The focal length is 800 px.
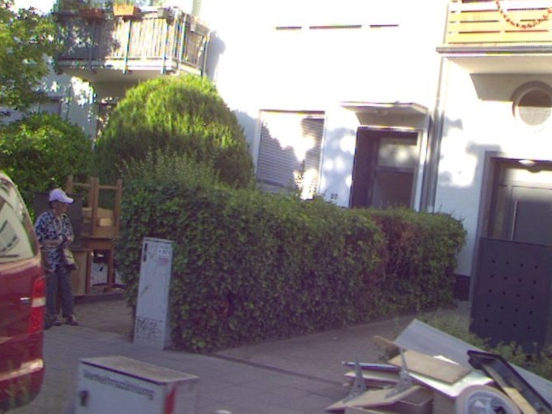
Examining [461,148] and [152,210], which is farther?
[461,148]

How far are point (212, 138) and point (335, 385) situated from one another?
324 inches

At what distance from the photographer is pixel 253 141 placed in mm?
16888

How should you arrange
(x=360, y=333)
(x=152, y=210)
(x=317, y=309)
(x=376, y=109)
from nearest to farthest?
(x=152, y=210) < (x=317, y=309) < (x=360, y=333) < (x=376, y=109)

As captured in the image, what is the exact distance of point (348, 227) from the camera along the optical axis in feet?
31.5

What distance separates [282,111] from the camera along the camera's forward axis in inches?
653

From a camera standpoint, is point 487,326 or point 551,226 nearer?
point 487,326

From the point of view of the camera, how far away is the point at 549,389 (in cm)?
621

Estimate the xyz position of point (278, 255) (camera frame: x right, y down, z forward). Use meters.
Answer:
(0.04, 0.51, 8.70)

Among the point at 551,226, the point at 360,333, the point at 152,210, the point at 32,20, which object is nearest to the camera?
the point at 152,210

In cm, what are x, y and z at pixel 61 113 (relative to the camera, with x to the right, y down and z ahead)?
(-532, -222, 2023)

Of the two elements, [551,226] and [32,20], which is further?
[32,20]

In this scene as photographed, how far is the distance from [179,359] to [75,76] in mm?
12441

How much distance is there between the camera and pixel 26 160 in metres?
16.6

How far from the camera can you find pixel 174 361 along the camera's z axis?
766 cm

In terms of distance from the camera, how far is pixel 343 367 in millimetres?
8127

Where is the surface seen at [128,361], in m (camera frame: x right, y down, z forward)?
(-1.39, 1.41, 7.57)

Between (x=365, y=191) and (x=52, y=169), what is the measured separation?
21.0 feet

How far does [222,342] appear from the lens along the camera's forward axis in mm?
8261

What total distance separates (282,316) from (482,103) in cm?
706

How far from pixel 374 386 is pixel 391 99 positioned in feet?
31.0

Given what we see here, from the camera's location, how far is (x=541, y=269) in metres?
8.18

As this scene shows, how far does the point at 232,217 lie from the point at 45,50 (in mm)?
10457
